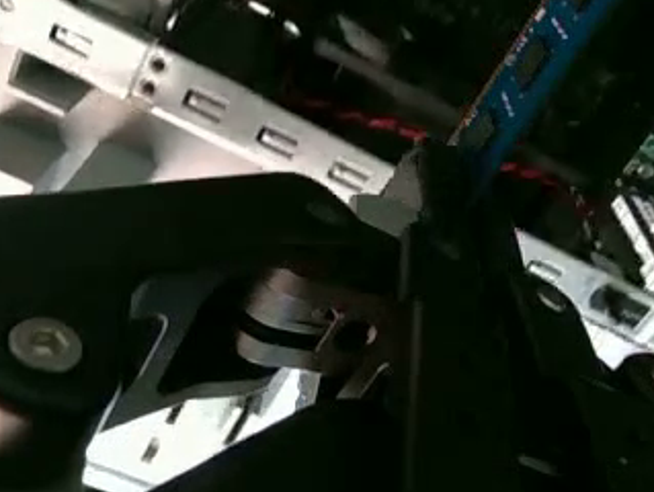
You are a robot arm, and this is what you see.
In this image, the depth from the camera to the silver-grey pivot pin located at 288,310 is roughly 0.113 m.
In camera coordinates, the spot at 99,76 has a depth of 0.224 m.
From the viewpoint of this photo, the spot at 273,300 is 0.112 m away.
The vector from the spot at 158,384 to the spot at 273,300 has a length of 0.019 m.
